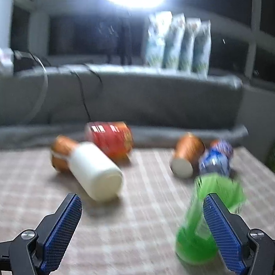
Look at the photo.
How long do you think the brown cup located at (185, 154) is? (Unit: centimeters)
10.5
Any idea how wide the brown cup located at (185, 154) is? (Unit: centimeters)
5.8
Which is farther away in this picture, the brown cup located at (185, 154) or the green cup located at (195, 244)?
brown cup
